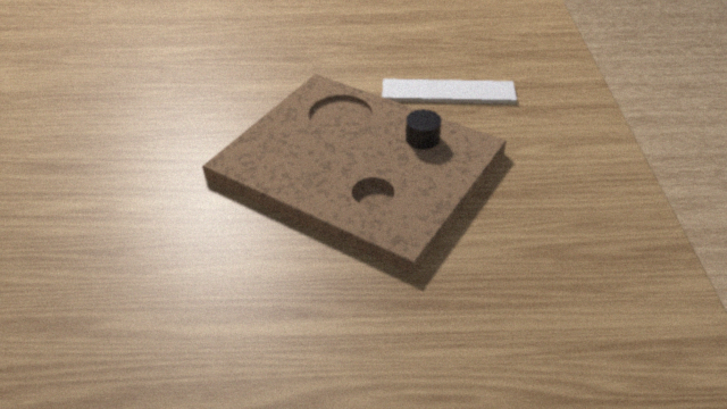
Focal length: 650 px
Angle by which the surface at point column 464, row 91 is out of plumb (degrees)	90 deg
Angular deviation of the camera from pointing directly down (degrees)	46 deg
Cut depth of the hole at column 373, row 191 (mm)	7 mm
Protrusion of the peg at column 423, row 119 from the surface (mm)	14 mm
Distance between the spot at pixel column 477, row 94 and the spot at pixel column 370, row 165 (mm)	103 mm
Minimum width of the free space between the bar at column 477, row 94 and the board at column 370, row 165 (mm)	8 mm
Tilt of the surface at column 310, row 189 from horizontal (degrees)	0 deg
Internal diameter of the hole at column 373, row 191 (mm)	23 mm
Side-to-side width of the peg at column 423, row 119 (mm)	20 mm
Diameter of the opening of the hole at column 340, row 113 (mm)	39 mm
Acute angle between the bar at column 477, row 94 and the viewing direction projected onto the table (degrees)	86 deg
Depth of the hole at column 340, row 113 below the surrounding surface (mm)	3 mm
